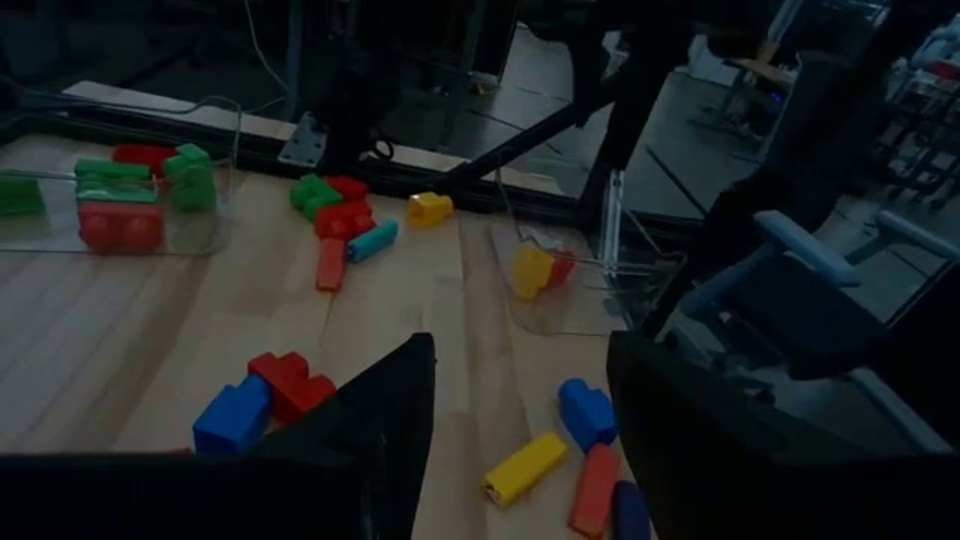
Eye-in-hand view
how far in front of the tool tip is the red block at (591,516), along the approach 174 mm
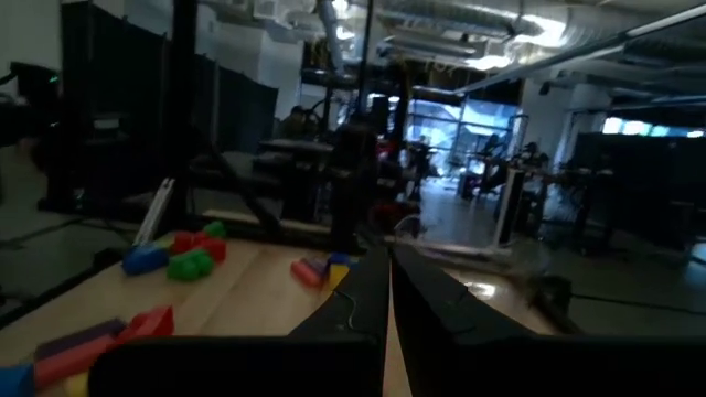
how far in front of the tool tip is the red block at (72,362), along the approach 167 mm
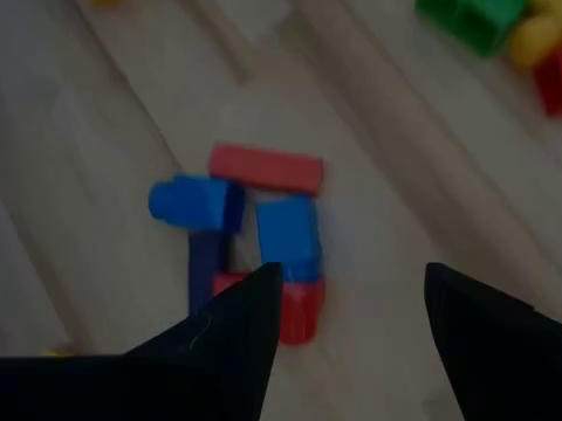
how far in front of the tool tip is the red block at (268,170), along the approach 150 mm
